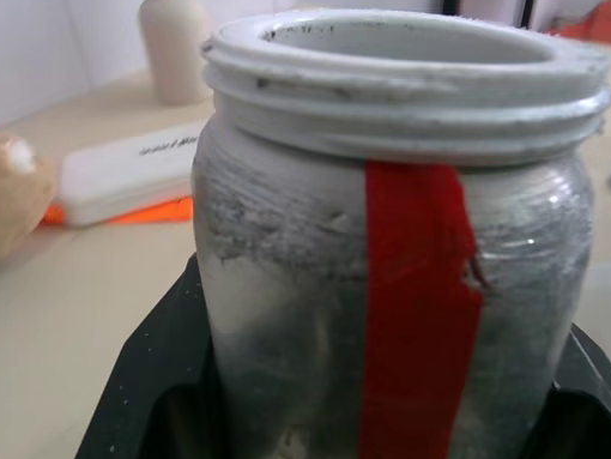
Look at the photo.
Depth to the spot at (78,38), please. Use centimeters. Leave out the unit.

60.7

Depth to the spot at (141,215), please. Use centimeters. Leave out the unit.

40.7

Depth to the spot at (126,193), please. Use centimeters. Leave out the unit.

39.9

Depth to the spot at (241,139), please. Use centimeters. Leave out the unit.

5.9

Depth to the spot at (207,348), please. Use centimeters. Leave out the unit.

6.3

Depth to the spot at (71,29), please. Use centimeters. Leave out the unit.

59.7

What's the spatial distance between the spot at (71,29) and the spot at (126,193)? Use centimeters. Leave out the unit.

33.5

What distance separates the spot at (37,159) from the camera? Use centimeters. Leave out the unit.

34.0

